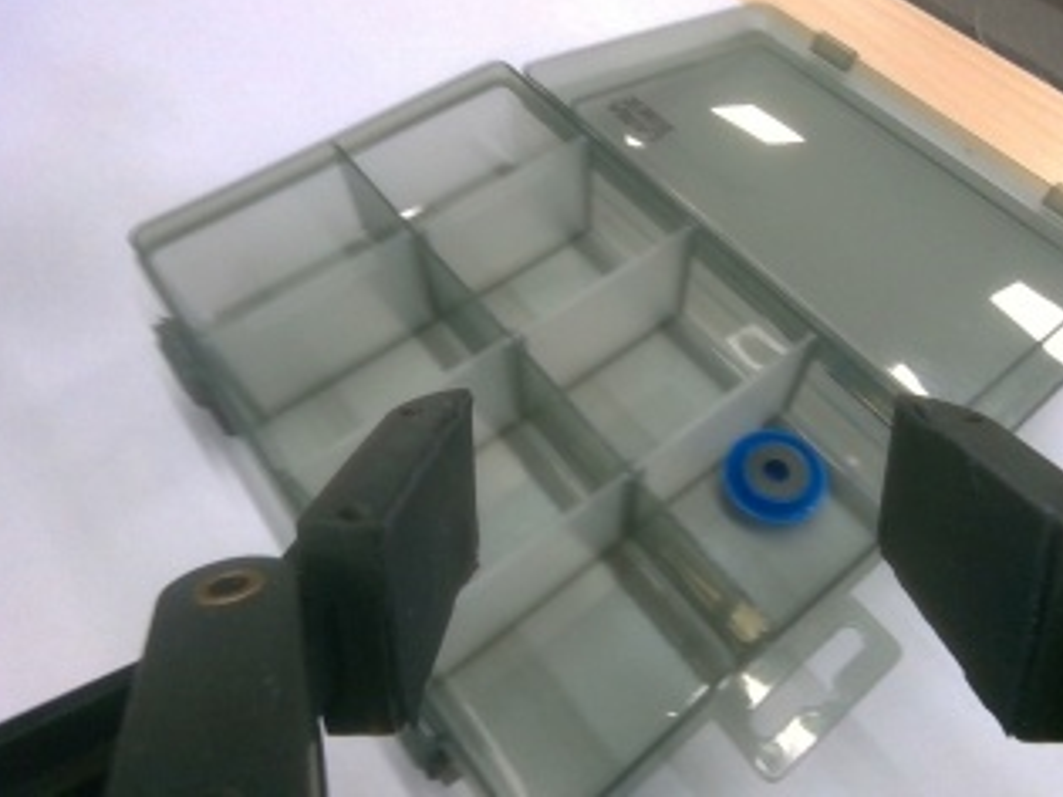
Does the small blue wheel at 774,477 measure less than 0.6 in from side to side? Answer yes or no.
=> no
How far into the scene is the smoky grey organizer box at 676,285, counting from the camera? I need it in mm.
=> 227 mm.
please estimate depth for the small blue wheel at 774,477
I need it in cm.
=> Its depth is about 20.9 cm.
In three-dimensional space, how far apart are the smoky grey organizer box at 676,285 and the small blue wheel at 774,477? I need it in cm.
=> About 6.5 cm.
